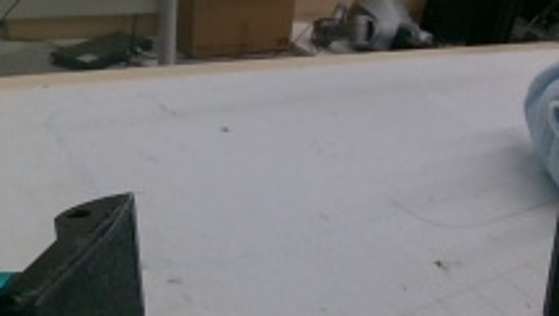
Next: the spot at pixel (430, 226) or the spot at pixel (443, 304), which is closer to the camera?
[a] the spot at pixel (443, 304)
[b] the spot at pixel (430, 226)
a
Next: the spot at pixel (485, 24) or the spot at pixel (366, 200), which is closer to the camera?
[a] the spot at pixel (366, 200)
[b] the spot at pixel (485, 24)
a
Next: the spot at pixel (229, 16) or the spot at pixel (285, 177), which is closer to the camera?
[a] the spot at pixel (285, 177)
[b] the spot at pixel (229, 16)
a
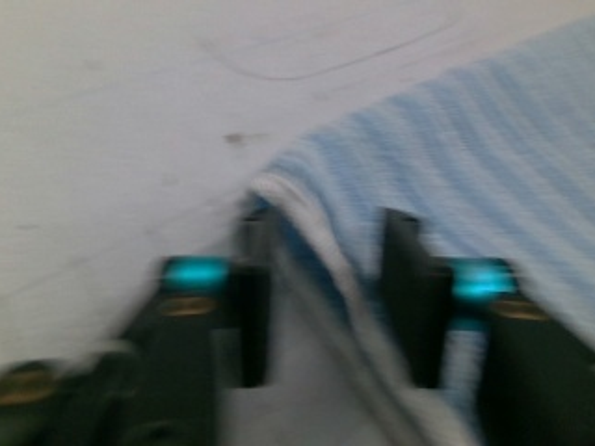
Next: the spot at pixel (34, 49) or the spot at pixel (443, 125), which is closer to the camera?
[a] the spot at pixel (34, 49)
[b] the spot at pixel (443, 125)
a
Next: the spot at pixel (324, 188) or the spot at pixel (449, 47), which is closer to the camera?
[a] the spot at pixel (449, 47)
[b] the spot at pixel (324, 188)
b
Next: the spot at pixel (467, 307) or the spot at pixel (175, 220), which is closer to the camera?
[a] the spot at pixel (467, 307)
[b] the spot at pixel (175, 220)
a
